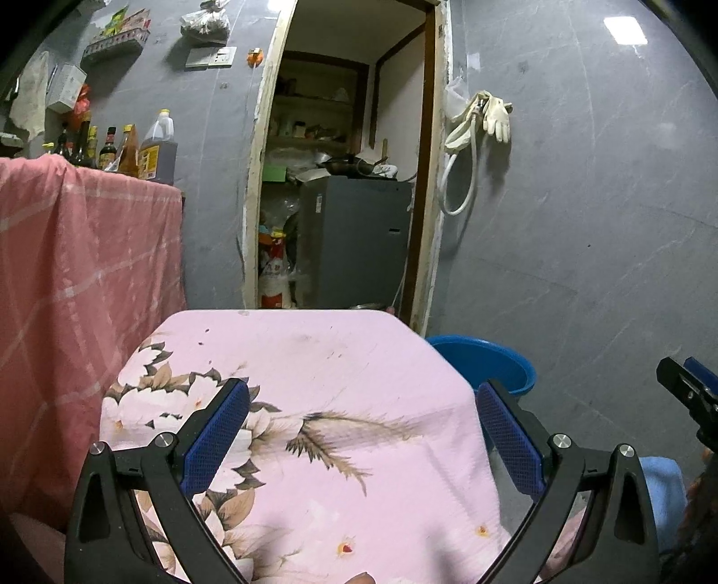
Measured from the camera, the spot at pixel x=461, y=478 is 0.209 metres away.
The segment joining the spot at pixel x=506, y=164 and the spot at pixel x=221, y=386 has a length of 1.056 metres.
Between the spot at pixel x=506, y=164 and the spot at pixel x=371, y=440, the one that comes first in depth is the spot at pixel x=371, y=440.
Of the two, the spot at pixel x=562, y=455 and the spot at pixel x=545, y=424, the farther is the spot at pixel x=545, y=424.
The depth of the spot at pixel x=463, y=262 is 1.078 metres.
